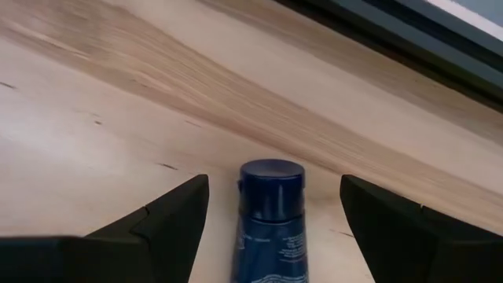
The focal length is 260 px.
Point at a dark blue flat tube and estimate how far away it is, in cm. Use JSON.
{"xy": [271, 229], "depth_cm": 10.2}
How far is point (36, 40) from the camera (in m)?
0.112
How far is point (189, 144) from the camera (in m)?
0.122
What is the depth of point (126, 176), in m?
0.120
